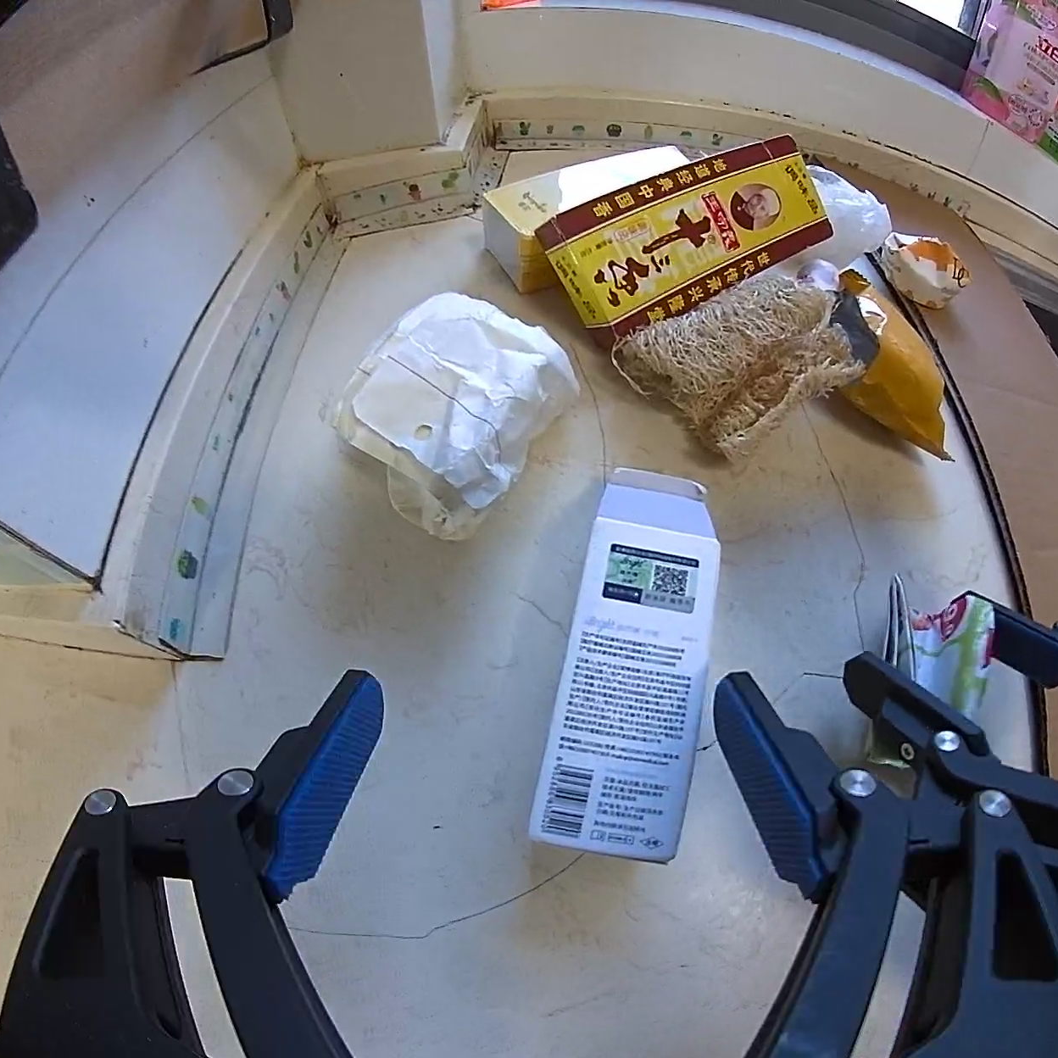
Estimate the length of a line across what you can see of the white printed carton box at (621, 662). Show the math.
Real span: about 3.4 cm
Opposite edges: (567, 651), (706, 680)
Span in pixels = sqrt((706 - 567)^2 + (680 - 651)^2) = 142 px
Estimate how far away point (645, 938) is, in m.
0.117
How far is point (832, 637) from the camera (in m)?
0.155
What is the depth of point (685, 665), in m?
0.117
